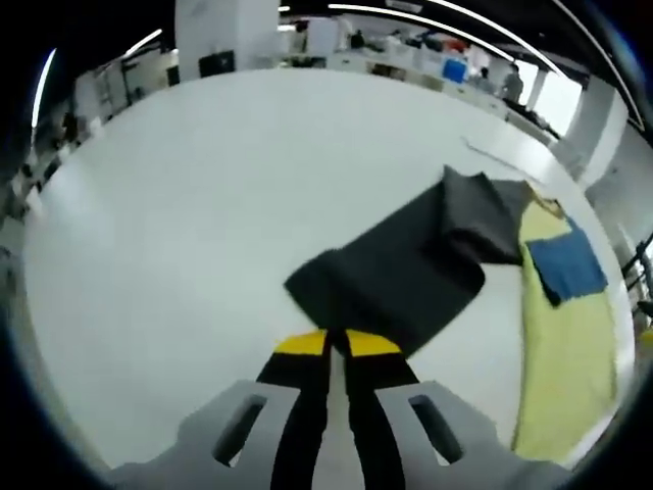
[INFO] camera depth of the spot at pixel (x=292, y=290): 5.4 inches
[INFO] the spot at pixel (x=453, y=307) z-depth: 5.3 inches
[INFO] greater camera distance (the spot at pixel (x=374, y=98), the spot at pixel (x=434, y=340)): The spot at pixel (x=374, y=98)
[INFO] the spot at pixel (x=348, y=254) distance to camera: 6.2 inches
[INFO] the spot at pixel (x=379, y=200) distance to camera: 7.8 inches
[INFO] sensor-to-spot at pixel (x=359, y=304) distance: 5.2 inches
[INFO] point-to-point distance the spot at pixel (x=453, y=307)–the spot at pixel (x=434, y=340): 1.1 inches
